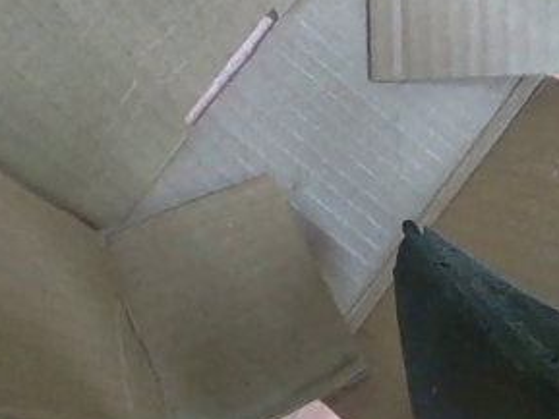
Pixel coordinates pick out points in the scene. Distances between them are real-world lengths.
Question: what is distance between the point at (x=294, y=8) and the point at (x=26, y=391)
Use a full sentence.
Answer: Measured in 3D, the distance from the point at (x=294, y=8) to the point at (x=26, y=391) is 100 mm.

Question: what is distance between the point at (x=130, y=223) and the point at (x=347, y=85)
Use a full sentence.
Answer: Measured in 3D, the distance from the point at (x=130, y=223) to the point at (x=347, y=85) is 52 mm.

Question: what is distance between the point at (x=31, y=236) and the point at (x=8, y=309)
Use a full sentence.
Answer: Measured in 3D, the distance from the point at (x=31, y=236) to the point at (x=8, y=309) is 24 mm.

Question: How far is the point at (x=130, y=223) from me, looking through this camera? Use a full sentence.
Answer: Measured from the camera, the point at (x=130, y=223) is 165 mm away.

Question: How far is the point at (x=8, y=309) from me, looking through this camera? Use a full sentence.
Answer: The camera is separated from the point at (x=8, y=309) by 108 mm.

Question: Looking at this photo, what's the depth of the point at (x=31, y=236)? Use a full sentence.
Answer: The camera sees the point at (x=31, y=236) at a depth of 129 mm.

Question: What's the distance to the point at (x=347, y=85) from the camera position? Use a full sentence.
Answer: The point at (x=347, y=85) lies at roughly 172 mm from the camera.

